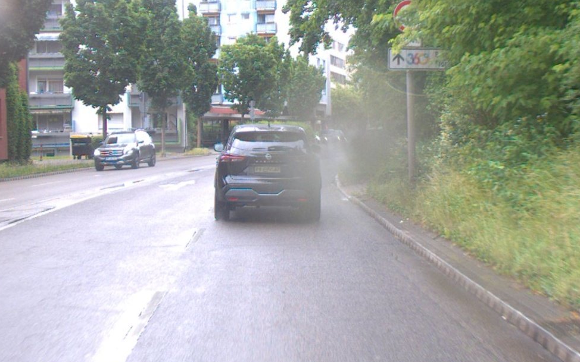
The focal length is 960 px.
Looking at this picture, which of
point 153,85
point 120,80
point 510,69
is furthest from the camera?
point 153,85

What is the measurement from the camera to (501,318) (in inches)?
326

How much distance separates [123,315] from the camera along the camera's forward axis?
8.32 metres

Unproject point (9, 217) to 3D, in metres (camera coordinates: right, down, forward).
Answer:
(-5.28, 0.65, 18.26)

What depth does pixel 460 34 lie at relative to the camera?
47.7 feet

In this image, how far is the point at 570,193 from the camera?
9965 millimetres

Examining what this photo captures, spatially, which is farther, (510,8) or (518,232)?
(510,8)

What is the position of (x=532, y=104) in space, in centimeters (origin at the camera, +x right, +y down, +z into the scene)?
(335, -101, 1320)

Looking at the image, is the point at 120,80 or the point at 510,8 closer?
the point at 510,8

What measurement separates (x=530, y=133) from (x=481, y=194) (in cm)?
160

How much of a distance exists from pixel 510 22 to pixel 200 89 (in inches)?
2204

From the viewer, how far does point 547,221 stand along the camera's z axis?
10.0 meters

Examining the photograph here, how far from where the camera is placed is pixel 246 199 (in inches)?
607

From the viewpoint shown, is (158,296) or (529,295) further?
(158,296)

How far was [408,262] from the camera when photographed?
472 inches

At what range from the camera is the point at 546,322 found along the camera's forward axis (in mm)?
7427

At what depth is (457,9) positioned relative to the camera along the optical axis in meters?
14.2

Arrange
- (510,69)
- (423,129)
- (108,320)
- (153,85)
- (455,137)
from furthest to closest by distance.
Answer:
1. (153,85)
2. (423,129)
3. (455,137)
4. (510,69)
5. (108,320)

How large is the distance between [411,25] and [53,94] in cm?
6133

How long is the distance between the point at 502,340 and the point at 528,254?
2.25 m

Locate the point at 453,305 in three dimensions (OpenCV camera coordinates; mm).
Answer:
(1502, 1092, 8870)

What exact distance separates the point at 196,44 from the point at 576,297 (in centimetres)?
5643

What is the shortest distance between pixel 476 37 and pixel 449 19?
66cm
